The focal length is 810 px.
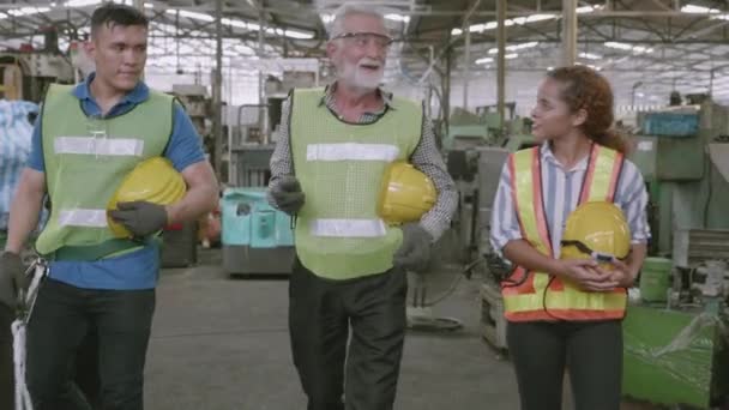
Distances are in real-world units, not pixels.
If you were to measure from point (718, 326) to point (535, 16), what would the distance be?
10.1 m

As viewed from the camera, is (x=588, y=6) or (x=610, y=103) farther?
(x=588, y=6)

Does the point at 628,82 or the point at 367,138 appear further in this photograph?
the point at 628,82

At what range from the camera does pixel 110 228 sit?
2129 mm

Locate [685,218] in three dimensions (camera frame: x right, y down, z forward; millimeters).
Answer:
(2302, 99, 5785)

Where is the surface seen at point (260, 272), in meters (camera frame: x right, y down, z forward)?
(-0.89, 0.58, 6.93)

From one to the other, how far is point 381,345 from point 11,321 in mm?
1184

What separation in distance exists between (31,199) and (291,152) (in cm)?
73

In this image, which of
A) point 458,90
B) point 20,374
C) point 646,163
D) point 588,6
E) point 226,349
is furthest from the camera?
point 458,90

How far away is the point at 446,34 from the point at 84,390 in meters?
13.5

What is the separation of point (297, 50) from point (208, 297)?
12263 mm

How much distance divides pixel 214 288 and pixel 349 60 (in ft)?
14.8

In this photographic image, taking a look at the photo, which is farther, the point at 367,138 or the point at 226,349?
the point at 226,349

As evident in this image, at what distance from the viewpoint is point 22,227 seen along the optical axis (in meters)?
2.20

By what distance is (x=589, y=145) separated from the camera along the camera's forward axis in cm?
213

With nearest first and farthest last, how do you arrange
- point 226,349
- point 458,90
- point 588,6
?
point 226,349 → point 588,6 → point 458,90

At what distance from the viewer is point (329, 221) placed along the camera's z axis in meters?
2.28

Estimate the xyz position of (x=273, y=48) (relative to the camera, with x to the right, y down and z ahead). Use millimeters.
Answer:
(-2142, -3703, 19078)

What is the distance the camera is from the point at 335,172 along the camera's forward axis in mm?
2271

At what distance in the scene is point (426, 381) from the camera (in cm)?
399

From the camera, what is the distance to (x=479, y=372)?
164 inches

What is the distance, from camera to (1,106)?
327cm

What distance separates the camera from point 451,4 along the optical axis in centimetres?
1273
